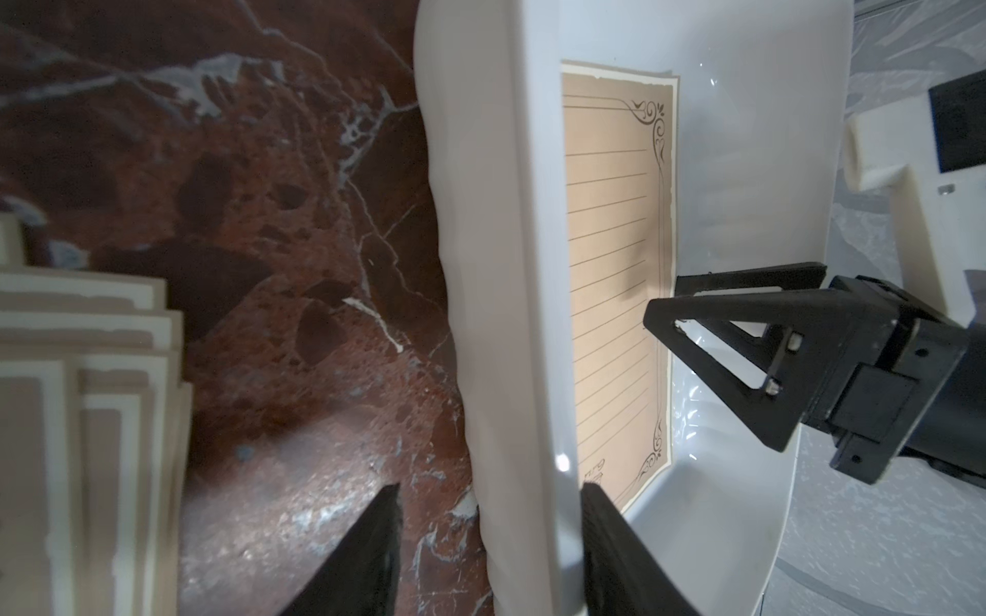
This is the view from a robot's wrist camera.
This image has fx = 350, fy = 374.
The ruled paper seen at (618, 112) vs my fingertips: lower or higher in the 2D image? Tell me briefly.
The ruled paper seen at (618, 112) is higher in the 2D image.

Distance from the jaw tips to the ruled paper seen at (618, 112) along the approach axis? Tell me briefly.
That'd be 0.139 m.

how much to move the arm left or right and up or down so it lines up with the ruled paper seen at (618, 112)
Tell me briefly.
You'd go 0.066 m right and 0.091 m up.

